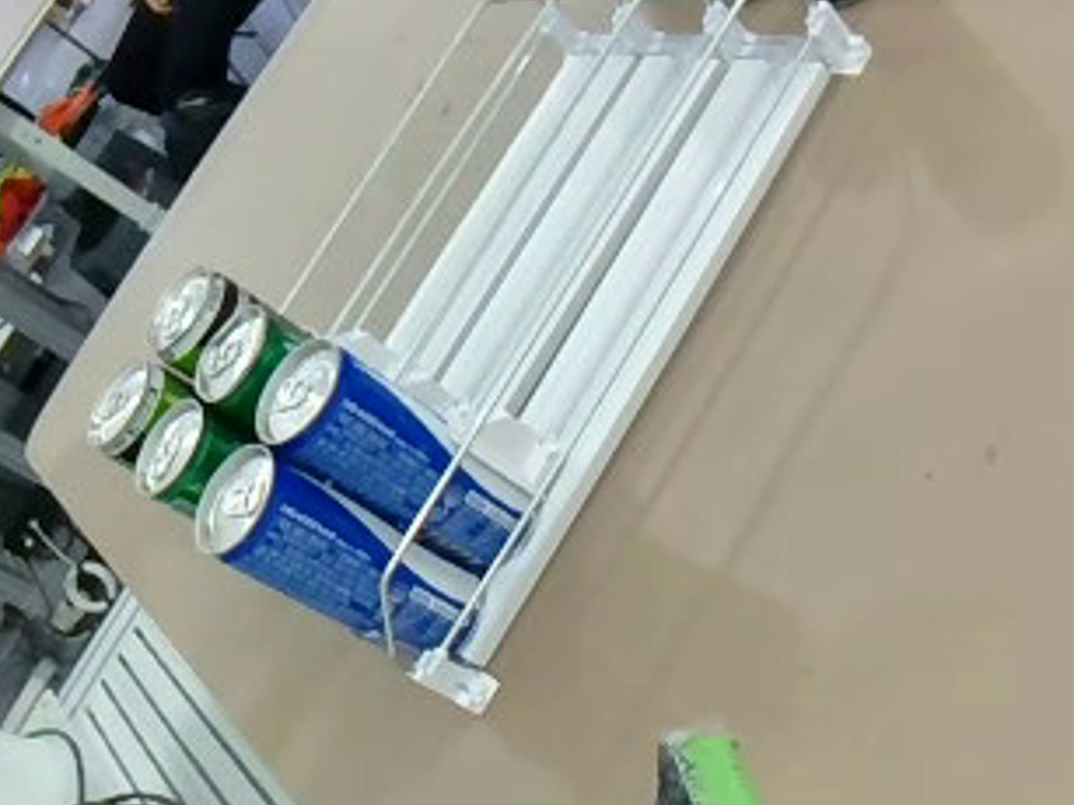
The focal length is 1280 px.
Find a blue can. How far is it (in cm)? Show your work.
Position in the image: (267, 519)
Edges: (207, 484), (459, 622)
Span in the image = √((459 − 207)² + (622 − 484)²) = 287 px
Real span ≈ 12.8 cm
Depth = focal length × real span / span in the image = 1280 × 12.8 / 287 = 57.1 cm
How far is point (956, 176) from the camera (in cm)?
51.5
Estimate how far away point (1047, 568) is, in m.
0.408
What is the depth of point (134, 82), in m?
2.962
